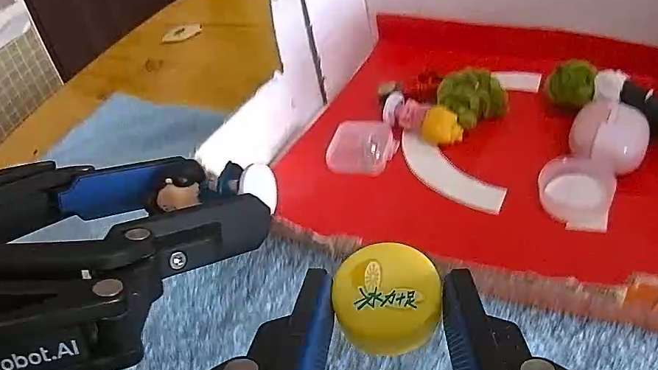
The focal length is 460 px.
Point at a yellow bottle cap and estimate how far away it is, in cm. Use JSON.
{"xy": [387, 309], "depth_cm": 10.4}
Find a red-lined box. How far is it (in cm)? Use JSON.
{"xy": [536, 236], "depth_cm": 18.9}
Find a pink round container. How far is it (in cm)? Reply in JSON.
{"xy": [610, 140], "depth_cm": 19.8}
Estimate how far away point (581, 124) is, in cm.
21.1
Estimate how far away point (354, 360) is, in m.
0.16
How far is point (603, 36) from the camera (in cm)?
25.3
